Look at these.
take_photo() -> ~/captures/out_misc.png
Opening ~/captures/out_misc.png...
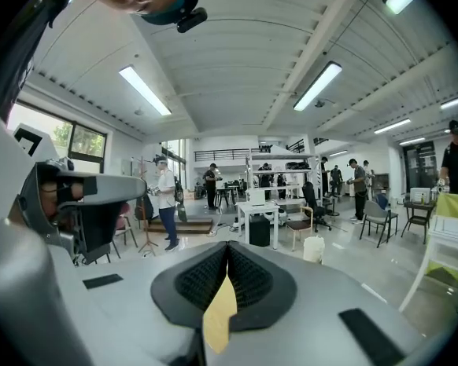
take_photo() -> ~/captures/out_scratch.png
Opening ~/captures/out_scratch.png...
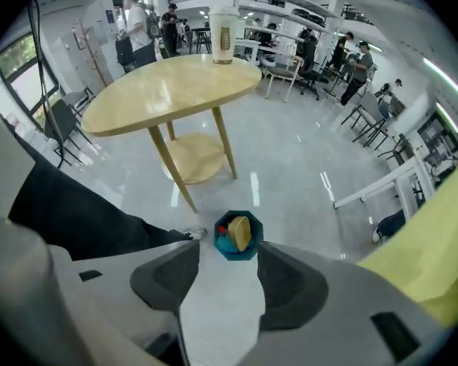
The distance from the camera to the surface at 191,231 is 0.70 m.
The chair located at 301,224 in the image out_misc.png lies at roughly 1.81 m from the camera.
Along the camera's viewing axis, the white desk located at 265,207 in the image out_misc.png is 1.90 m out.
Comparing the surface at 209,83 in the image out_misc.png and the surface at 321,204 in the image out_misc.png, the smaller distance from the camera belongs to the surface at 209,83 in the image out_misc.png.
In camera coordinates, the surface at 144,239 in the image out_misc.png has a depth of 2.13 m.
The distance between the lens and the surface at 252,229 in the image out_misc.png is 1.95 m.
